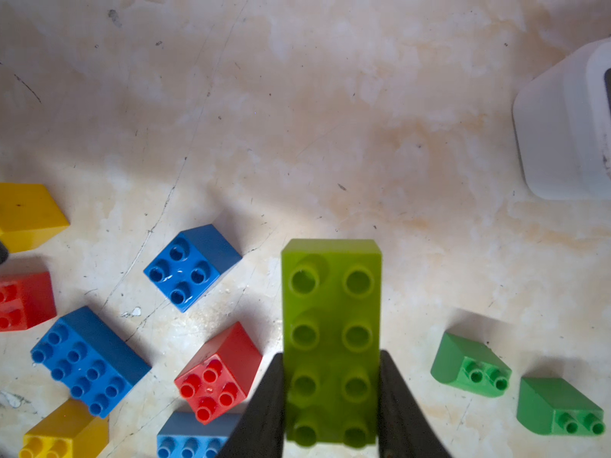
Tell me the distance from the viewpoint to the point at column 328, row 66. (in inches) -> Roughly 6.5 inches.
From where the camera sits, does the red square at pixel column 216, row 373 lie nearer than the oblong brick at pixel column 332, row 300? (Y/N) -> N
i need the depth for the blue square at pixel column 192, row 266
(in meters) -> I'd estimate 0.147 meters.
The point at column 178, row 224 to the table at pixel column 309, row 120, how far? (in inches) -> Roughly 4.4 inches.
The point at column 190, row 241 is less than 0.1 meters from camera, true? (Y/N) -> N
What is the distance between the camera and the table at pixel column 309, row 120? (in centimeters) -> 17.1 centimeters.
